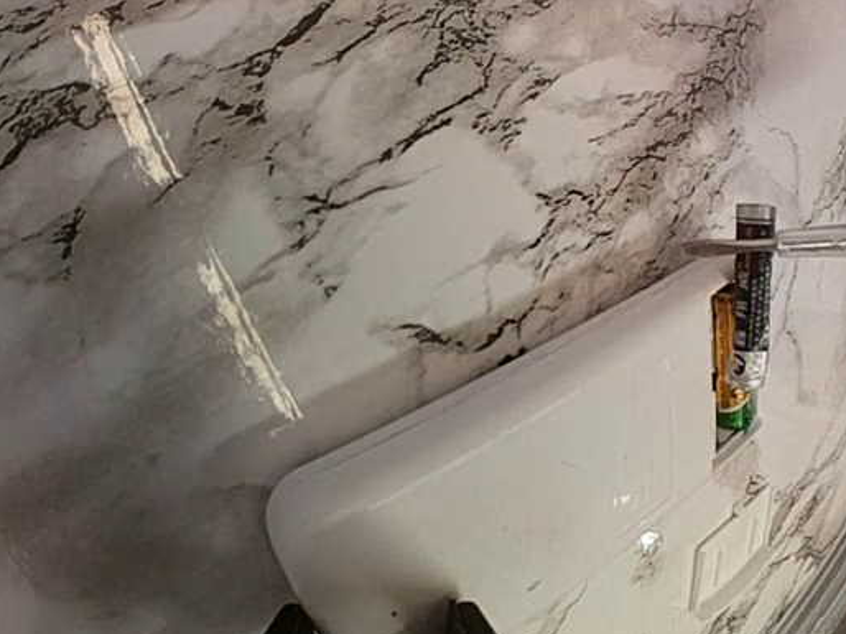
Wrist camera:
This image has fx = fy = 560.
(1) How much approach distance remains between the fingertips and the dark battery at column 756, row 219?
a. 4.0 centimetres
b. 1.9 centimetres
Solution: a
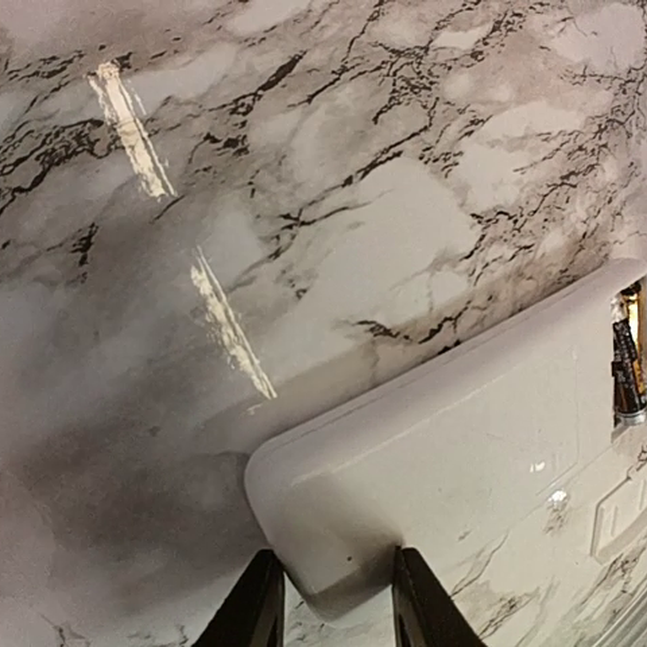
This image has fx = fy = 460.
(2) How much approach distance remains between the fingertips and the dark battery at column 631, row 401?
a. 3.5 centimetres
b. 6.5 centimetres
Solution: a
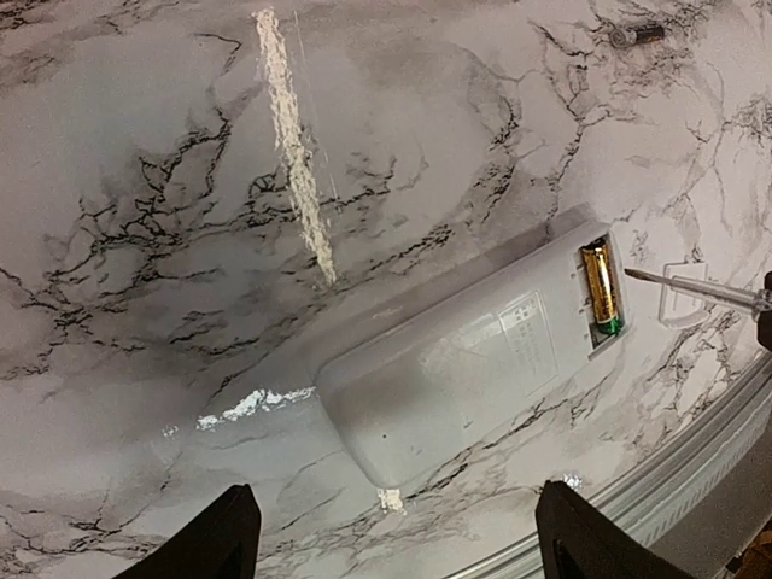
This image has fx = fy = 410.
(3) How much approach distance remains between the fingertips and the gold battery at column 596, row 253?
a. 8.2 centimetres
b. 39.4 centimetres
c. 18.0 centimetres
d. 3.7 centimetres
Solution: a
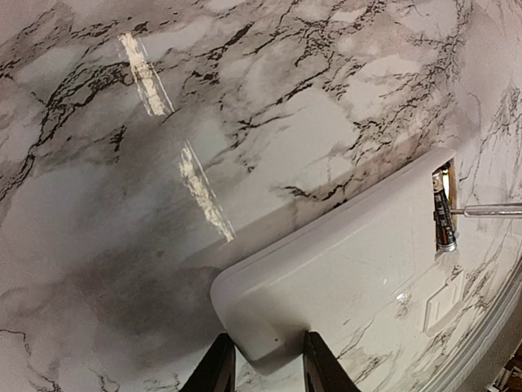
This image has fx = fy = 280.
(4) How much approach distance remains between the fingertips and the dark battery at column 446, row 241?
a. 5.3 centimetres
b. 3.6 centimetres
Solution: b
